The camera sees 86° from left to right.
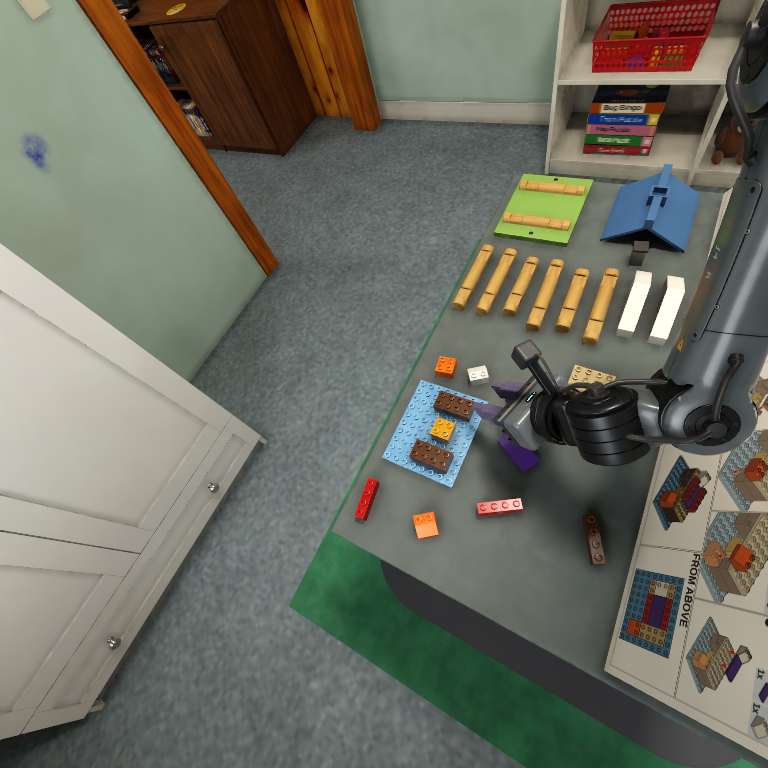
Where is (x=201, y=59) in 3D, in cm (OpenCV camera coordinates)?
(-102.0, -181.4, 229.6)

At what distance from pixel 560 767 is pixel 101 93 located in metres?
2.32

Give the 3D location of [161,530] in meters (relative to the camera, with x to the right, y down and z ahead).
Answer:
(-0.707, 0.466, 1.305)

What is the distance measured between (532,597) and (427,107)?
2.66 meters

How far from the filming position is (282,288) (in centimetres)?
208.7

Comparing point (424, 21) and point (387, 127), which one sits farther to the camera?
point (387, 127)

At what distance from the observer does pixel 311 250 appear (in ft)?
7.13

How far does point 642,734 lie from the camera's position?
1.01 meters

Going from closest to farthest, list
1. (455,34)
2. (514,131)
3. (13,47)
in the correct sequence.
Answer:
(13,47), (455,34), (514,131)

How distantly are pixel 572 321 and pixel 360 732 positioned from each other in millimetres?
1228

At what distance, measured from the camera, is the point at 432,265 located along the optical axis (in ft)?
6.28

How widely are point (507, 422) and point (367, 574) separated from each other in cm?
102.3

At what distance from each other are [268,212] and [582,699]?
258.1 cm

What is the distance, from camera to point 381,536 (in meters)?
0.64

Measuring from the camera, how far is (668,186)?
0.75 meters

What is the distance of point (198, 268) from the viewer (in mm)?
1797

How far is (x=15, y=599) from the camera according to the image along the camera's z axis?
987 millimetres

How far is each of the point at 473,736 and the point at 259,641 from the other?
0.69 m

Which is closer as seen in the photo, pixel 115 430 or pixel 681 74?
pixel 115 430

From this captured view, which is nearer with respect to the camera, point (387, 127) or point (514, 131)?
point (514, 131)

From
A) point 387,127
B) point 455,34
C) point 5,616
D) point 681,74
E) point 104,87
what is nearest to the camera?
point 5,616

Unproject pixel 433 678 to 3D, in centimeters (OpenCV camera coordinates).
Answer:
(14.0, 83.4, 116.3)

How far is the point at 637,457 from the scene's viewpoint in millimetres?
405
